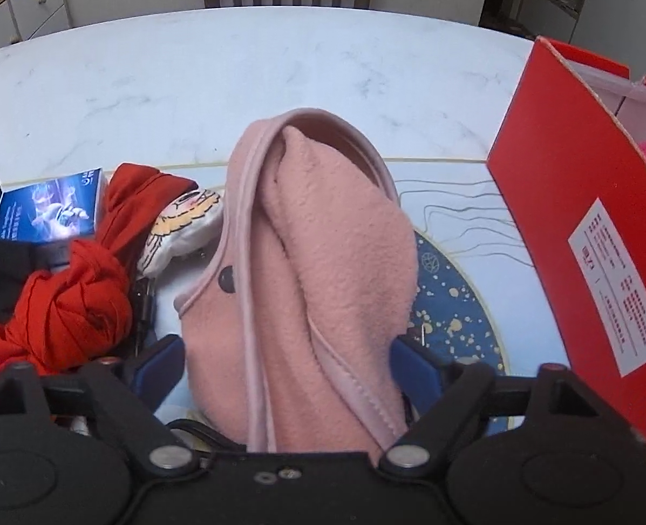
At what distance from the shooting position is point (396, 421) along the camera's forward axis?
0.13 meters

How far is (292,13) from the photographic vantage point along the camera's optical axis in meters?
0.42

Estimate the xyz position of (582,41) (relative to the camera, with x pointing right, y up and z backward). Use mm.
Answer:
(1614, 1306, -1795)

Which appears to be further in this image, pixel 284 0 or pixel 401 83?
pixel 284 0

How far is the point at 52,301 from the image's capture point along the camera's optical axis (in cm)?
13.9

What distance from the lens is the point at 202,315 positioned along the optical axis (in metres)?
0.16

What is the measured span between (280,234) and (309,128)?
2.43 inches

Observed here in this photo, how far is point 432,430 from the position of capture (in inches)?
2.77

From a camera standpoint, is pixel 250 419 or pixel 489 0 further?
pixel 489 0

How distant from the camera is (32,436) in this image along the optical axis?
54mm

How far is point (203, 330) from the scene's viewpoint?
0.16 meters

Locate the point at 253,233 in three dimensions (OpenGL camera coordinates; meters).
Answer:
(-0.026, 0.011, -0.149)

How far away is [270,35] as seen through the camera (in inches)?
14.90

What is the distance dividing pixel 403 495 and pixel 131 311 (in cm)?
17.1

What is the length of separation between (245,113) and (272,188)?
0.17m

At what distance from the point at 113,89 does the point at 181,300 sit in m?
0.26

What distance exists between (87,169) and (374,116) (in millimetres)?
224

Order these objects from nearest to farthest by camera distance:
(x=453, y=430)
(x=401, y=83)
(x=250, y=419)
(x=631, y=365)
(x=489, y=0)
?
1. (x=453, y=430)
2. (x=250, y=419)
3. (x=631, y=365)
4. (x=401, y=83)
5. (x=489, y=0)

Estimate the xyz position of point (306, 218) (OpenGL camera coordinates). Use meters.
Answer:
(-0.006, 0.016, -0.148)

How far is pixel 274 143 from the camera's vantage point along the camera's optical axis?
6.44 inches

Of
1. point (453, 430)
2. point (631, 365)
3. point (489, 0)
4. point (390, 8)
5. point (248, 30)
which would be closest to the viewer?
point (453, 430)

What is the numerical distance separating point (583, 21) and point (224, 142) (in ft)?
8.48

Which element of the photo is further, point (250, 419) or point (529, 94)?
point (529, 94)
